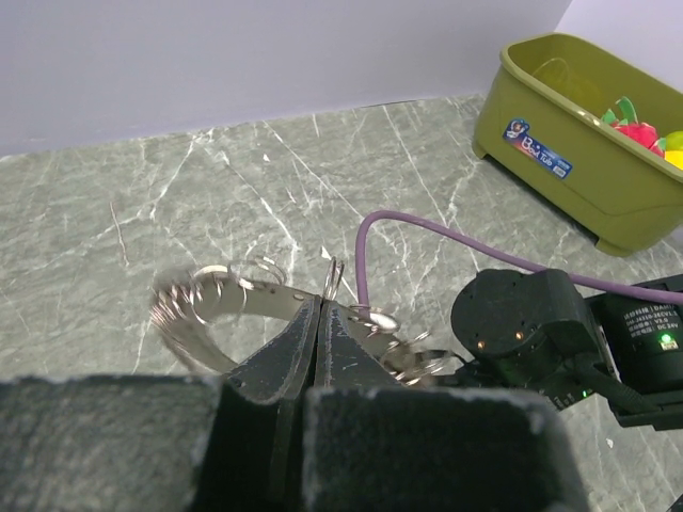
Which of the two, the point at (602, 240) or the point at (425, 93), is further from the camera? Answer in a sentence. The point at (425, 93), it's more distant.
Need depth of the point at (463, 50) from the camera. Give it in millimetres. Answer in a sentence. It's roughly 792 millimeters from the lens.
How far is the point at (550, 331) from where the picture was taken in millimetres? Answer in a sentence. It's 225 millimeters away.
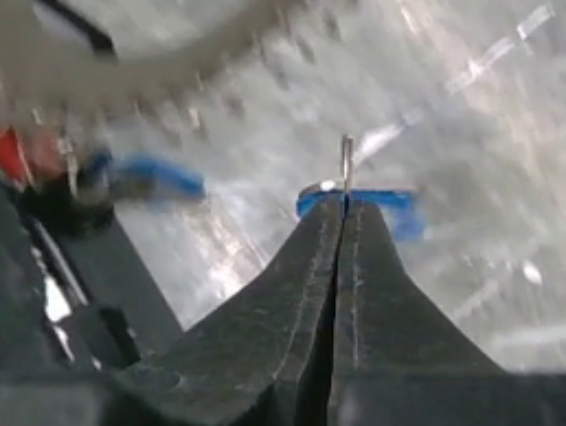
Need depth of the point at (404, 306) from the camera. Give it in millimetres. Answer in a sentence. It's roughly 97 millimeters from the lens.
How far is the point at (560, 115) from where the picture was taken in millimetres? Answer in a sentence. It's 353 millimeters away.
